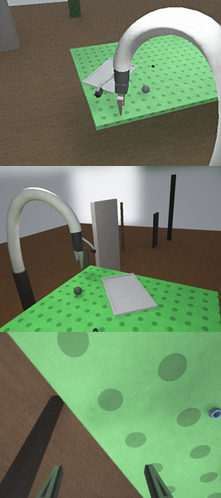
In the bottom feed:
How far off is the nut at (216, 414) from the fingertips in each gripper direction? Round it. 0.11m right, 0.02m up, 0.05m forward
